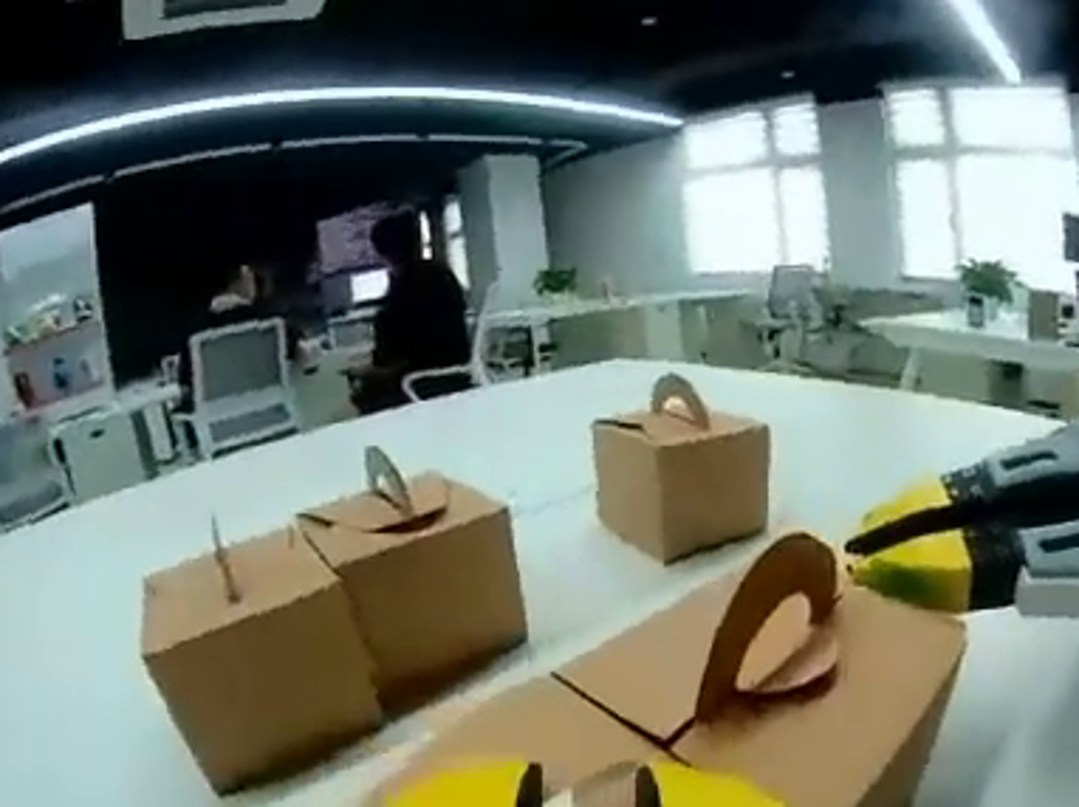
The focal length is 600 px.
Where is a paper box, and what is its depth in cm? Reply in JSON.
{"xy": [419, 545], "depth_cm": 27.9}
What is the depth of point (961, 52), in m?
2.53
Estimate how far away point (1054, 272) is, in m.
2.97
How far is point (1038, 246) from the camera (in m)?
3.00
